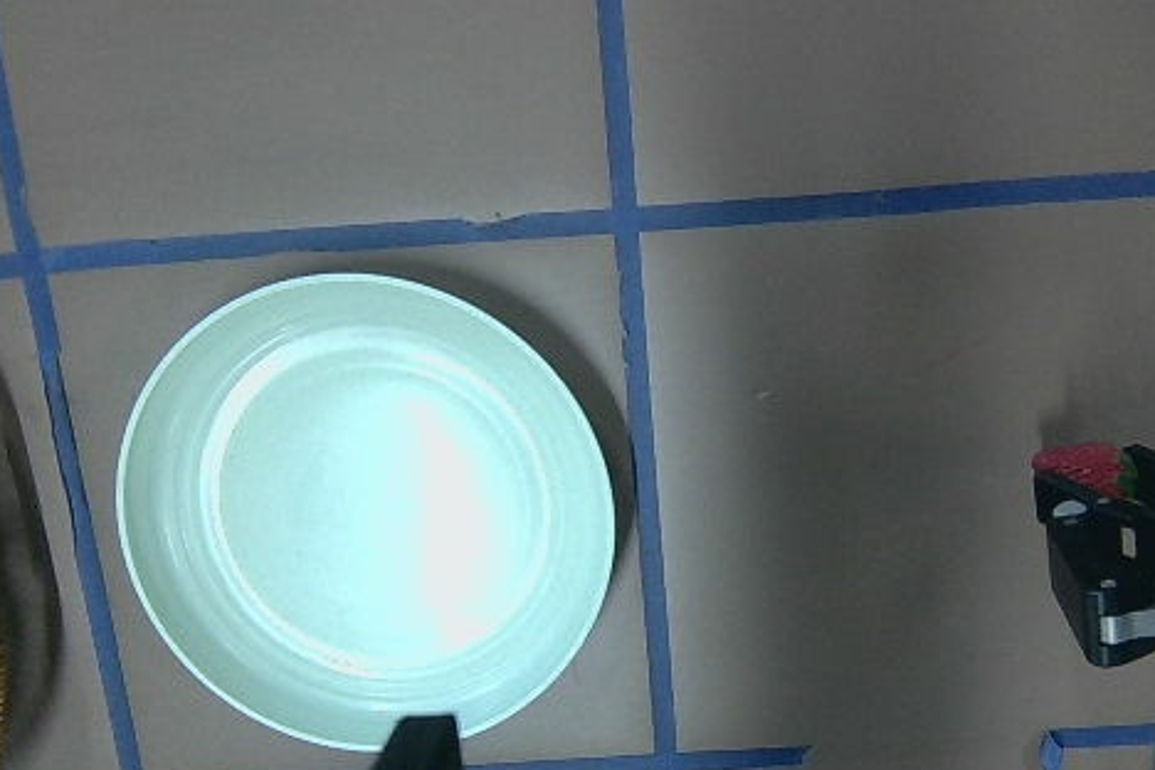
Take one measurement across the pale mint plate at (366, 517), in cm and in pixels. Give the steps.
Real span ≈ 19.5 cm
Edge pixels: (124, 547), (606, 471)
Apparent span = √((606 - 124)² + (547 - 471)²) = 488 px
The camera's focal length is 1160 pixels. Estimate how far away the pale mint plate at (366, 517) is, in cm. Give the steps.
Depth = focal length · real span / apparent span = 1160 · 19.5 / 488 = 46.4 cm
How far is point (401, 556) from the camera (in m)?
0.479
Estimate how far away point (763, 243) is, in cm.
45.3
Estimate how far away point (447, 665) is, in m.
0.488
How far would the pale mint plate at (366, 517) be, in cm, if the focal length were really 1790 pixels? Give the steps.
Depth = focal length · real span / apparent span = 1790 · 19.5 / 488 = 71.5 cm
